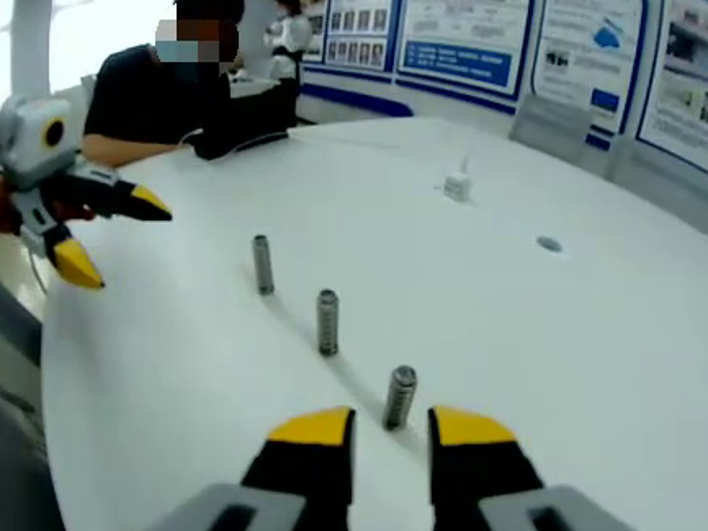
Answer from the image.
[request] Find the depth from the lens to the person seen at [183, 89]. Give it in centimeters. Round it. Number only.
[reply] 68
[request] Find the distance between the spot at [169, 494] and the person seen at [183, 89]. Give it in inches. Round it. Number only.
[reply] 33
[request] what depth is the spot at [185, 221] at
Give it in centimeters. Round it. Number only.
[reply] 42
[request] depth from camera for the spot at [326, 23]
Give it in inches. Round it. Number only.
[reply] 125
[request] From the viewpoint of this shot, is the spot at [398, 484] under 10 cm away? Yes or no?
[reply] no
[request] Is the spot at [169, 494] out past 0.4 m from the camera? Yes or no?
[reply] no
